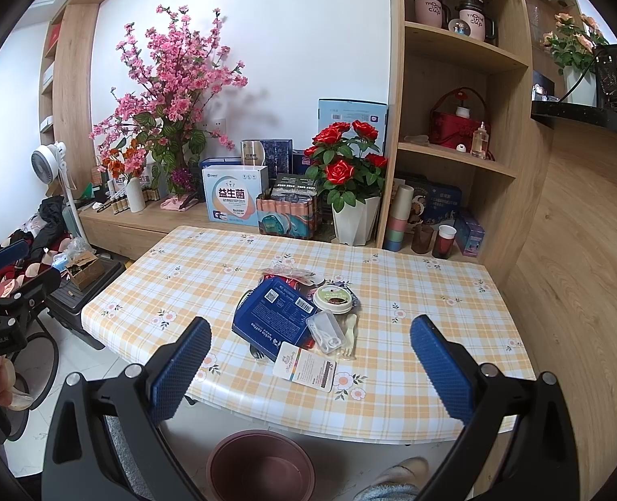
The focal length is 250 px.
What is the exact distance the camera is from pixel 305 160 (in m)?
0.98

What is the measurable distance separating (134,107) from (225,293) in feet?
2.90

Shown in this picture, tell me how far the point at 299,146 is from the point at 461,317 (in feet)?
3.09

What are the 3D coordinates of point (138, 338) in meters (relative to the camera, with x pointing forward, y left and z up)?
(0.454, 0.397, -0.206)

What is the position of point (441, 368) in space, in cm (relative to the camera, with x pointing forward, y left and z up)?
(8.0, -5.2, -4.7)

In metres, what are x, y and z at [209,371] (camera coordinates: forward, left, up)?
(0.417, 0.195, -0.235)

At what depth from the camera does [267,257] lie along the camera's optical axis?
0.76m

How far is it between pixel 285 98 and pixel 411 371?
3.638 feet

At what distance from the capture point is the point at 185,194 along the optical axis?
119.3cm

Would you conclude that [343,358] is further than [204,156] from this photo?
No

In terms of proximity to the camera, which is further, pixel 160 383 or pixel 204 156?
pixel 204 156

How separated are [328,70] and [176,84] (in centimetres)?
63.6

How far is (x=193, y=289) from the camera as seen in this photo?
0.62m

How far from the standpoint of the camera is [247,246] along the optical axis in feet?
2.65

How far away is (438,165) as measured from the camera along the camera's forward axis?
90.9 centimetres

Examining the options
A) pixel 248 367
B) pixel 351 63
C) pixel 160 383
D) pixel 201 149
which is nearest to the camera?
pixel 160 383

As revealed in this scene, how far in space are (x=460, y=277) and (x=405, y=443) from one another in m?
0.54

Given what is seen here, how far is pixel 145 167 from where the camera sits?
118.1cm

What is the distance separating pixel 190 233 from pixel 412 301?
0.81 metres

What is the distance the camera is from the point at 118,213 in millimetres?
1176

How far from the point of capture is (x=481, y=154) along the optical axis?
0.63m

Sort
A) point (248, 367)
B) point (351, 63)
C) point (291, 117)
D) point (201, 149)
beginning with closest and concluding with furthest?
1. point (248, 367)
2. point (351, 63)
3. point (291, 117)
4. point (201, 149)
